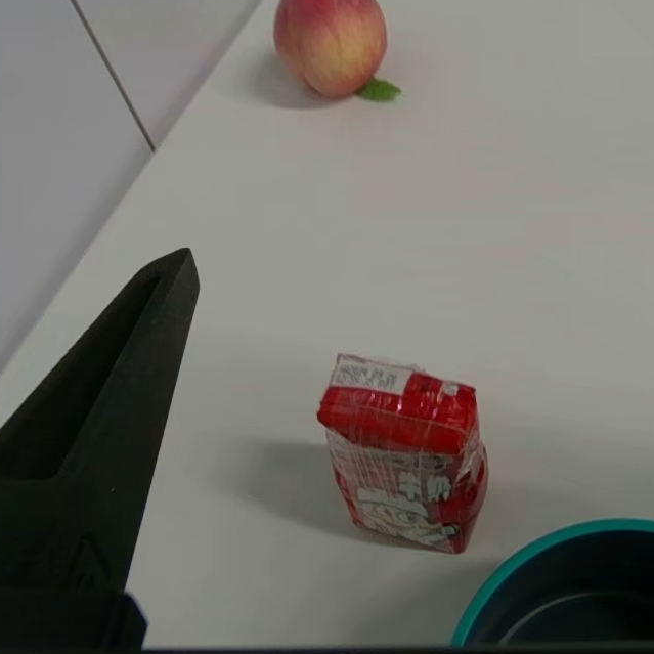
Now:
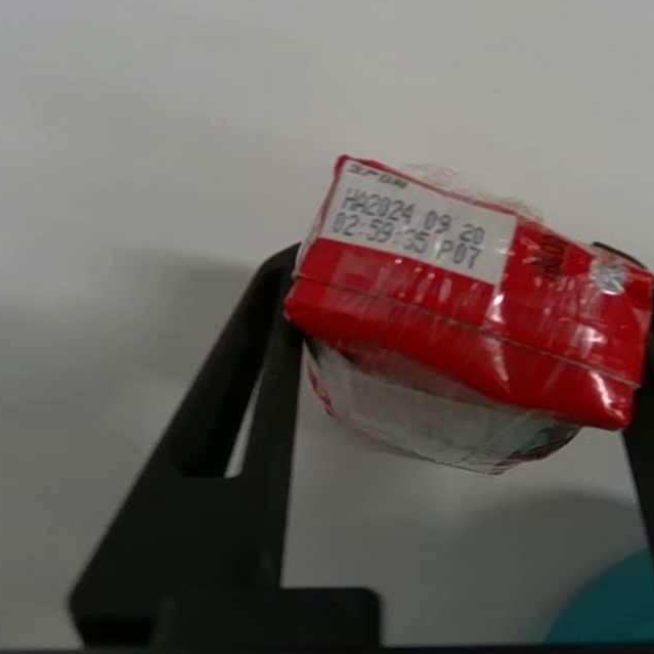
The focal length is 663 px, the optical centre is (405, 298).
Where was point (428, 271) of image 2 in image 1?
[372, 393]
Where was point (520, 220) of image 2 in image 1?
[413, 371]
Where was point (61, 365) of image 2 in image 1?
[193, 512]
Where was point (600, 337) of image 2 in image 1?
[445, 411]
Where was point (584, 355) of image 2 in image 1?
[439, 419]
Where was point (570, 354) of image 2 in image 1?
[433, 419]
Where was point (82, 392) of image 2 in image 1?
[205, 527]
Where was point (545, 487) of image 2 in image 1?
[493, 561]
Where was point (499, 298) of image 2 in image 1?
[402, 400]
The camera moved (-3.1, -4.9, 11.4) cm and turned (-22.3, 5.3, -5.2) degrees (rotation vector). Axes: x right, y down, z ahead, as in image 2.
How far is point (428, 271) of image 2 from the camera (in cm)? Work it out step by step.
In image 1: (372, 393)
Lens distortion: small
With the camera's turn undone = (372, 393) rotated by (22.3, -5.3, 5.2) degrees = (311, 124)
Shift in y = 124 − 271 = -147 px
Pixels from centre = 124 − 298 = -174 px
Depth = (focal length × move down − pixels from centre × move ahead) / shift = (663 × (-4.9) − (-174) × 11.4) / (-147) = (-3248.7 − (-1983.6)) / (-147) = -1265.1 / (-147) = 8.6 cm
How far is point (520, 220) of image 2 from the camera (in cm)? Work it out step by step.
In image 1: (413, 371)
Lens distortion: small
With the camera's turn undone = (413, 371) rotated by (22.3, -5.3, 5.2) degrees = (355, 105)
Shift in x = 355 − 520 = -165 px
Pixels from centre = 355 − 405 = -50 px
Depth = (focal length × move right − pixels from centre × move ahead) / shift = (663 × (-3.1) − (-50) × 11.4) / (-165) = (-2055.3 − (-570)) / (-165) = -1485.3 / (-165) = 9.0 cm
